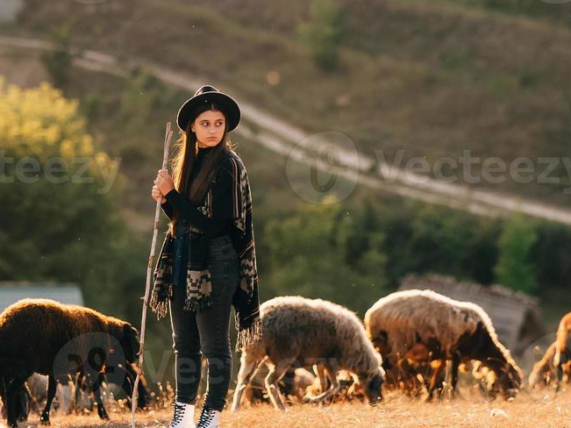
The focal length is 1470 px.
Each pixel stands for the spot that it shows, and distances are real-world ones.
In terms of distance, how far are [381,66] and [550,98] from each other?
804cm

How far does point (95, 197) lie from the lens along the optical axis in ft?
160

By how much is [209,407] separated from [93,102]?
168 ft

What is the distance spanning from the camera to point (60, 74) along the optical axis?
6491 cm

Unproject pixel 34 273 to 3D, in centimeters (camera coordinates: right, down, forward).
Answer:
(-807, 191, 4695)

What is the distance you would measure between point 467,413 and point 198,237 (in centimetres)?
390

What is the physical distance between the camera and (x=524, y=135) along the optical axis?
6511 centimetres

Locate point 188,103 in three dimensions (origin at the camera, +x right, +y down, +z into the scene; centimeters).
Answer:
(-77, -88, 1168)

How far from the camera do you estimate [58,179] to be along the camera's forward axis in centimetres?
4899

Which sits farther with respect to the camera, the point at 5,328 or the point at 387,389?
the point at 387,389

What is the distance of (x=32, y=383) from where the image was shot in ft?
62.5

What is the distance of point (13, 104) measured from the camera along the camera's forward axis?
51505 mm

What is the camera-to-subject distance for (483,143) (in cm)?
6485

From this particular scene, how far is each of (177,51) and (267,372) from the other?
5550cm

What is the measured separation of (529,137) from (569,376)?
46128mm

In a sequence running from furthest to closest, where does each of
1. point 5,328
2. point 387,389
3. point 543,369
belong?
point 543,369 → point 387,389 → point 5,328

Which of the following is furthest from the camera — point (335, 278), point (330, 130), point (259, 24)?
point (259, 24)

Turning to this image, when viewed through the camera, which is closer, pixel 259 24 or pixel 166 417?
pixel 166 417

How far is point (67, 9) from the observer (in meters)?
74.5

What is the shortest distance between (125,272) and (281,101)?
68.0ft

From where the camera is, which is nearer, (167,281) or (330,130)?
(167,281)

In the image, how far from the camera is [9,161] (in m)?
49.0

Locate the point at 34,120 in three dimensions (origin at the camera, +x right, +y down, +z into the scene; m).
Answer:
(-8.64, -3.23, 50.25)
